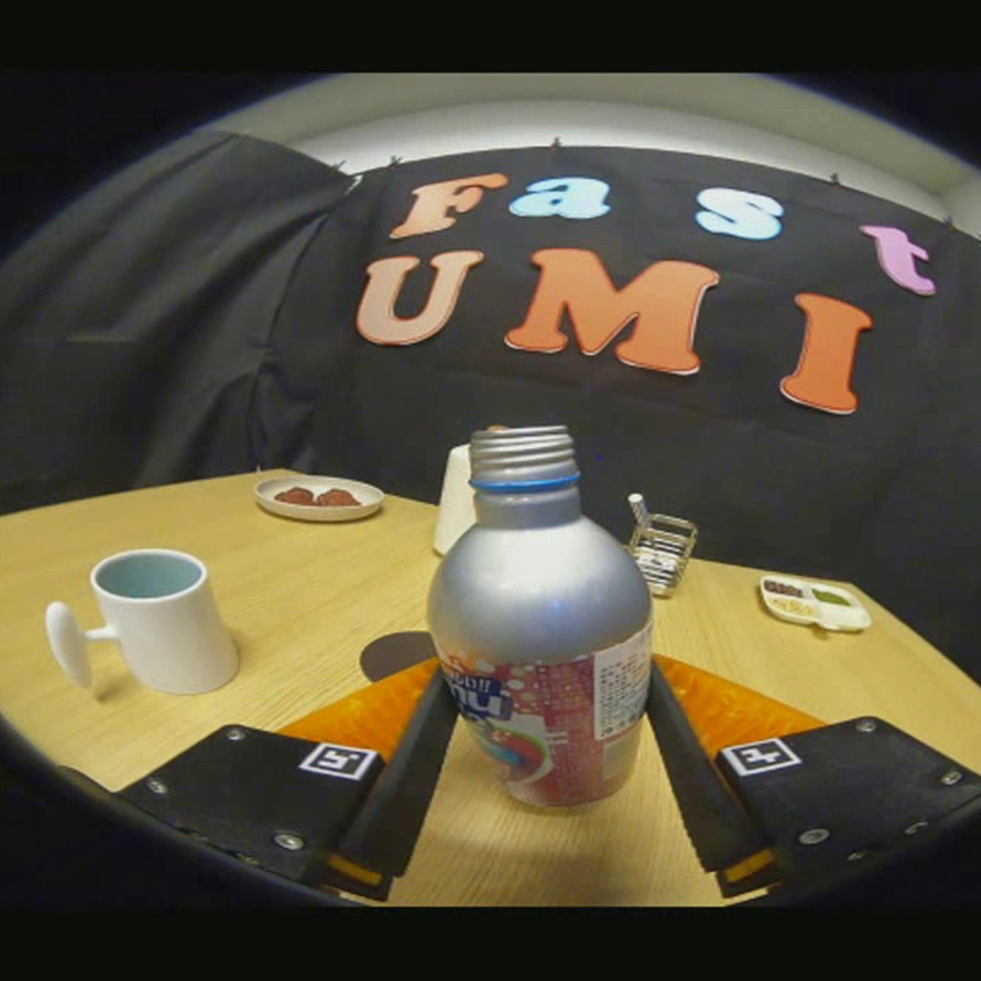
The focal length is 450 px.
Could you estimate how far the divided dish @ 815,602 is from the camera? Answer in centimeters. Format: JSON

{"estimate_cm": 53.8}

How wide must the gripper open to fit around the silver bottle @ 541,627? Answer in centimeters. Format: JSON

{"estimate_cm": 5.8}

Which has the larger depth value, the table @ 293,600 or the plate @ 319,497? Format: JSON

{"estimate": "plate"}

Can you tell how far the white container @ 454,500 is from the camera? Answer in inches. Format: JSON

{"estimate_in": 21.1}

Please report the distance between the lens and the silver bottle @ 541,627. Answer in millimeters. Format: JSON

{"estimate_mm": 100}

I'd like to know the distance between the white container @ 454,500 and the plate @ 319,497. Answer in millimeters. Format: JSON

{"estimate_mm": 264}

